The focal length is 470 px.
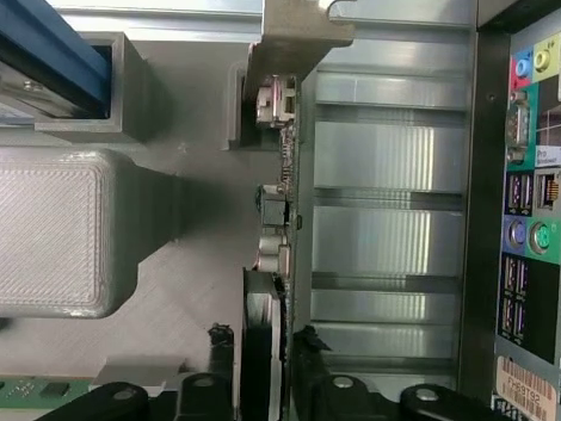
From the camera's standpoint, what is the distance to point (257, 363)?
14.2 cm

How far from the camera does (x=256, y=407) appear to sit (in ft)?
0.466

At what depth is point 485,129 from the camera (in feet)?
0.699

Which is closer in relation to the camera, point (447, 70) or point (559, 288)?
point (559, 288)

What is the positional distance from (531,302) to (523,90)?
0.087 metres

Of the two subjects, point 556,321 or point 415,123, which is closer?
point 556,321

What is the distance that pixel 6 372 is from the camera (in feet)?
0.687

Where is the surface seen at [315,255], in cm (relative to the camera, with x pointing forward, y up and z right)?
(22.7, -2.2, 1.6)

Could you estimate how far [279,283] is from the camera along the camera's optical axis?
15.3cm

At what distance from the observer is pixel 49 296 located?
0.242 ft

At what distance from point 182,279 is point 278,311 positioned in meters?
0.088

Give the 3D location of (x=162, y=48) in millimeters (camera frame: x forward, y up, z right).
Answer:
(210, 75, -54)

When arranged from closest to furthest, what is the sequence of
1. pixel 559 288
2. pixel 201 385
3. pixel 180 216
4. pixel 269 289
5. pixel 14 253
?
pixel 14 253
pixel 201 385
pixel 269 289
pixel 559 288
pixel 180 216

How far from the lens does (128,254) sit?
0.082m

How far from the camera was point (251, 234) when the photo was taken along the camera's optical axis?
21.7cm

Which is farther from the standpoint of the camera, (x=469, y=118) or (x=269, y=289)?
(x=469, y=118)

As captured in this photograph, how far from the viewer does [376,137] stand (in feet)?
0.745

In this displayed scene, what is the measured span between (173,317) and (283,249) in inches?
3.86

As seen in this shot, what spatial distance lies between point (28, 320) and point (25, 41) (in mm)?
147

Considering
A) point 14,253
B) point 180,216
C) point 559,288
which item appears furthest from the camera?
point 180,216

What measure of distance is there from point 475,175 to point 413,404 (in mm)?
139

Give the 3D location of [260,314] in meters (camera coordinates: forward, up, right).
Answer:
(0.143, -0.031, -0.006)

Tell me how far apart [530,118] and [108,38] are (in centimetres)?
17.0
